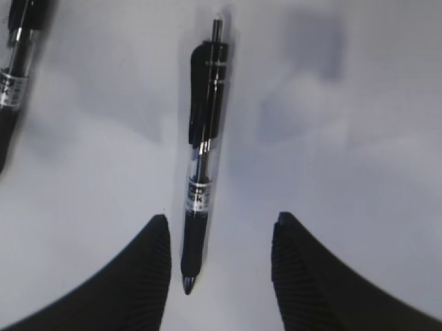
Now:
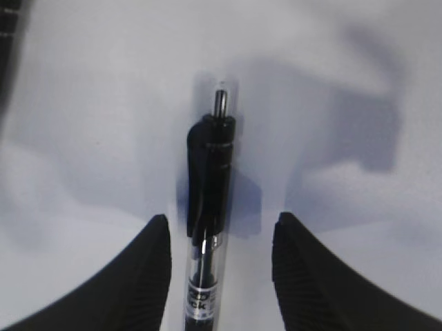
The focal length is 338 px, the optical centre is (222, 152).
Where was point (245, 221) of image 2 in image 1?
[235, 132]
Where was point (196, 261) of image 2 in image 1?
[195, 161]
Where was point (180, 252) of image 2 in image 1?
[182, 159]
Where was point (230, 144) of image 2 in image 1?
[224, 64]
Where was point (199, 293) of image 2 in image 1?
[197, 188]
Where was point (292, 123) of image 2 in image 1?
[273, 48]
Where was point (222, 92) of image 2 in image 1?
[218, 21]
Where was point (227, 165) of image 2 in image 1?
[222, 81]
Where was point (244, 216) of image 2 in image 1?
[234, 128]
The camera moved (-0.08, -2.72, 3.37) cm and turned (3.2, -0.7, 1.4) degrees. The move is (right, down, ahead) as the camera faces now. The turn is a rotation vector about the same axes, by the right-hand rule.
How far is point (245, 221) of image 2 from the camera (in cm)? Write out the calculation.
In image 1: (235, 132)
Lens distortion: small
Without the rotation = (235, 132) rotated by (-3.2, 0.7, -1.4) degrees = (239, 151)
Shift in y = 151 - 221 = -70 px
Pixels from centre = 151 - 152 = -1 px
Depth = (focal length * move down - pixels from centre * move ahead) / shift = (338 * (-2.72) - (-1) * 3.37) / (-70) = (-919.36 - (-3.37)) / (-70) = -915.99 / (-70) = 13.1 cm
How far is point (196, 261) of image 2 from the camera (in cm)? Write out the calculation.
In image 1: (195, 161)
Lens distortion: small
Without the rotation = (195, 161) rotated by (-3.2, 0.7, -1.4) degrees = (200, 181)
Shift in y = 181 - 261 = -80 px
Pixels from centre = 181 - 152 = 29 px
Depth = (focal length * move down - pixels from centre * move ahead) / shift = (338 * (-2.72) - 29 * 3.37) / (-80) = (-919.36 - 97.73) / (-80) = -1017.09 / (-80) = 12.7 cm
